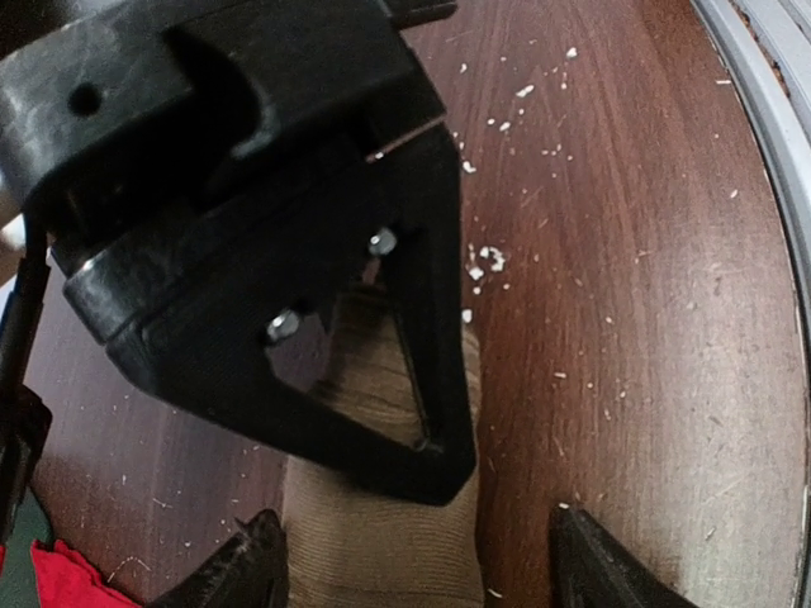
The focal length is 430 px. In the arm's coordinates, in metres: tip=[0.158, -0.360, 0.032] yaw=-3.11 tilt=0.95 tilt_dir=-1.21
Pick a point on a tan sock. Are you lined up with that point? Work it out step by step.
Tan sock: at (364, 550)
Spot straight below the gripper: (421, 534)
Gap right in the picture ≈ -0.006 m
Gap up in the picture ≈ -0.003 m
Picture right, in the arm's axes = (cos(yaw), sin(yaw)) = (cos(-3.11), sin(-3.11)) = (-1.000, -0.032)
Picture up, in the arm's axes = (-sin(yaw), cos(yaw)) = (0.032, -1.000)
Move = gap right × picture right + gap up × picture up = -0.006 × (-1.000, -0.032) + (-0.003) × (0.032, -1.000) = (0.006, 0.003) m
New position = tip + move = (0.158, -0.360) + (0.006, 0.003) = (0.164, -0.357) m
Distance to move = √(0.006² + 0.003²) = 0.007 m
Lined up (within 0.02 m)? 0.007 < 0.02, so yes
